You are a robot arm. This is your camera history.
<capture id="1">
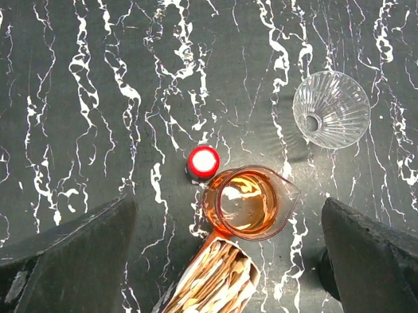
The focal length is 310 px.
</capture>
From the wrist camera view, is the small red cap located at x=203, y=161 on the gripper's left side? Yes.
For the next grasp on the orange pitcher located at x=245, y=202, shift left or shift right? Right.
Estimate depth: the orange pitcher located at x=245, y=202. Roughly 0.423 m.
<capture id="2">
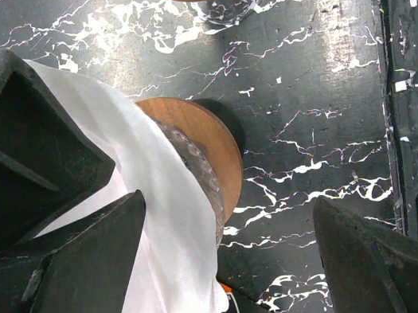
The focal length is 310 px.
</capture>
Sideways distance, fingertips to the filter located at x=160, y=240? Left 0.032 m.
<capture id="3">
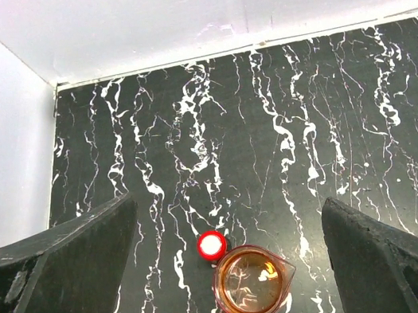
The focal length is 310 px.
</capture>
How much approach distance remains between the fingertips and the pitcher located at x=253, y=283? Roughly 0.067 m.
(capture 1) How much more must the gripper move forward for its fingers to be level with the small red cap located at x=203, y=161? Roughly 0.144 m.
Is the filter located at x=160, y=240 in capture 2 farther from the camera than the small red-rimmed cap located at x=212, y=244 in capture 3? No.
